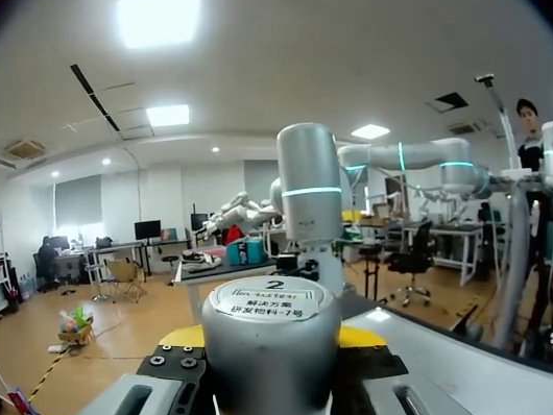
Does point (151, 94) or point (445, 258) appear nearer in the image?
point (151, 94)

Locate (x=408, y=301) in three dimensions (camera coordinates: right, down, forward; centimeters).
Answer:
(151.4, 103.2, 202.0)

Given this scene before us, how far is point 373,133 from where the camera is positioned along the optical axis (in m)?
4.035

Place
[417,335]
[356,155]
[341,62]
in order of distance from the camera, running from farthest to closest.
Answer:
[341,62] > [356,155] > [417,335]

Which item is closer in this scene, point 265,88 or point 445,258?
point 265,88

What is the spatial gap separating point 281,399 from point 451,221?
3657 millimetres

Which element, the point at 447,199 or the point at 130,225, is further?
the point at 130,225

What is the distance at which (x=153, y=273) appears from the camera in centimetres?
420.4

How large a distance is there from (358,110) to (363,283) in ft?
8.617

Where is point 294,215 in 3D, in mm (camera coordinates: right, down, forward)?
(28, 12, 334)

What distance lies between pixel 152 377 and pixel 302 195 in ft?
0.977

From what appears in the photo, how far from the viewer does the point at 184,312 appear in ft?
7.741

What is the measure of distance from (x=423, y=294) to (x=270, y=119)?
3.350 metres

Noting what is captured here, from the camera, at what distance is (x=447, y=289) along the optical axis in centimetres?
207.0

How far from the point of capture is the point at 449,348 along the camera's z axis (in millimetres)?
311

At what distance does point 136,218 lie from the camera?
164.87 inches

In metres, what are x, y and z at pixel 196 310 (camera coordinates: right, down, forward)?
(-0.542, 0.680, 1.301)

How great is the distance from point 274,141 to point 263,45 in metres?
2.559

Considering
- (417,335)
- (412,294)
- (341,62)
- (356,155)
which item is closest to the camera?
(417,335)

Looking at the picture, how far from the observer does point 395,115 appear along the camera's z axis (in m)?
3.099

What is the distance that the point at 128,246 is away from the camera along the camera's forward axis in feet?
12.174

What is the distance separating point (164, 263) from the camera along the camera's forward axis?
4.271 metres

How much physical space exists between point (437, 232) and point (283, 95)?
9.236 ft
